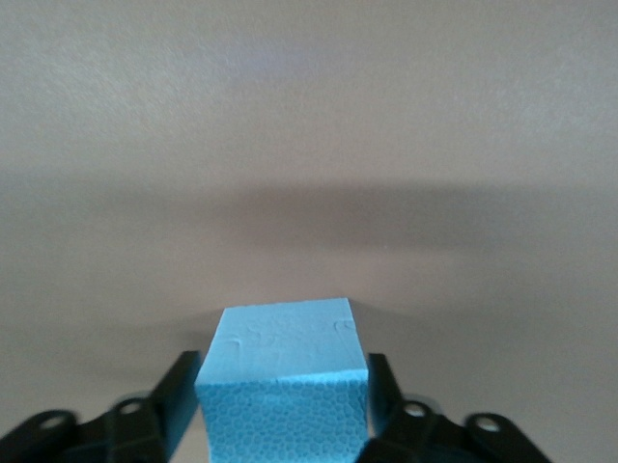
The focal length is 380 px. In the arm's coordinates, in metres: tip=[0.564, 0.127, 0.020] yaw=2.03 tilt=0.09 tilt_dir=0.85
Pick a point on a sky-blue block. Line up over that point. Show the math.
Sky-blue block: at (282, 380)
Where the gripper would land: (286, 368)
Error right in the image ≈ -0.001 m
Error up in the image ≈ 0.017 m (measured parallel to the ground, though from here the point appears below the landing spot)
Image right, in the arm's axes = (cos(yaw), sin(yaw)) = (cos(2.03), sin(2.03)) = (-0.443, 0.896)
Image up, in the arm's axes = (-sin(yaw), cos(yaw)) = (-0.896, -0.443)
Move = error right · image right + error up · image up = -0.001 · (-0.443, 0.896) + 0.017 · (-0.896, -0.443) = (-0.015, -0.008) m
New position = tip + move = (0.564, 0.127) + (-0.015, -0.008) = (0.549, 0.119) m
Distance to move = √((-0.015)² + (-0.008)²) = 0.017 m
Lined up already (within 0.02 m)? 0.017 < 0.02, so yes
